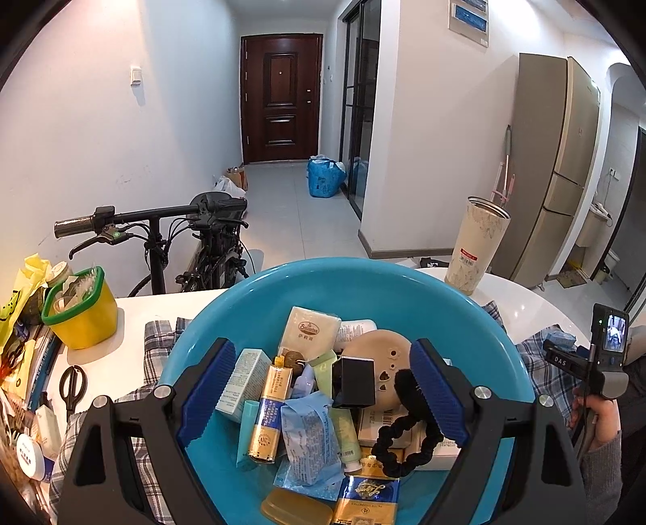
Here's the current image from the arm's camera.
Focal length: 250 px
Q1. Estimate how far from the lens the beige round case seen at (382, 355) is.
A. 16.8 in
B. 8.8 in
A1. B

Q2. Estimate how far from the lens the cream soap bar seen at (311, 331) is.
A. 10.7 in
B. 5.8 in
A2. A

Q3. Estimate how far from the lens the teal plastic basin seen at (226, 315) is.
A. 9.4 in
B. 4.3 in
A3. A

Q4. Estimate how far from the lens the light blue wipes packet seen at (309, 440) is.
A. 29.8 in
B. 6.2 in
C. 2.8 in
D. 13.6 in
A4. B

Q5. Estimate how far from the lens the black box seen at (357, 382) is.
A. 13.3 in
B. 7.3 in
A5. B

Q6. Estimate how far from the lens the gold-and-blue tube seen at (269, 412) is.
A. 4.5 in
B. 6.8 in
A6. B

